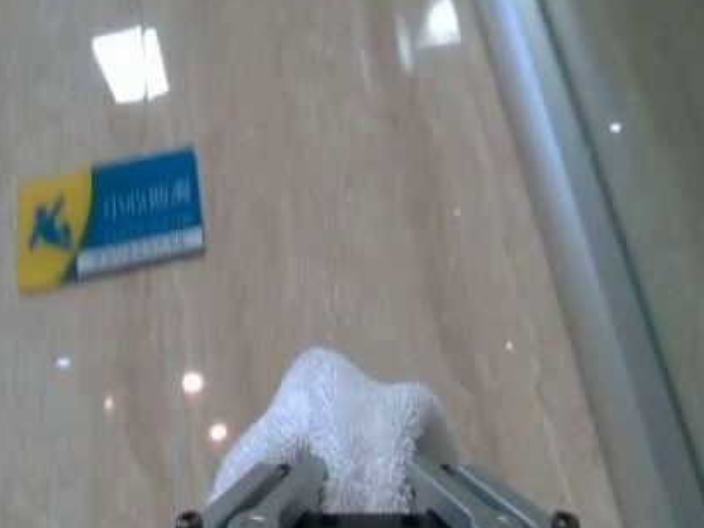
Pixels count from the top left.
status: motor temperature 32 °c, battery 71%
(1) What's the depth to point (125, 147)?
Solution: About 16.4 in.
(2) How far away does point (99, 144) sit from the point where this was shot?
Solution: About 16.4 in.
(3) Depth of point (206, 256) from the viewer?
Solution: About 15.5 in.
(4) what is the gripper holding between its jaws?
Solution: a fluffy cloth
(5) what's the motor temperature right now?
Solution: 32 °c
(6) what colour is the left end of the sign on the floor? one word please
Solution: yellow
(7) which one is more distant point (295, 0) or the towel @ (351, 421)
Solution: Point (295, 0).
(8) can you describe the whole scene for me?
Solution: the camera looks at a shiny, beige, marble-like surface with bright lights reflected in it. a flat sign with a small figure and some white writing is at the left, and a pale fluffy cloth is at the bottom between the gripper's jaws. a long metallic strip runs down the right side.
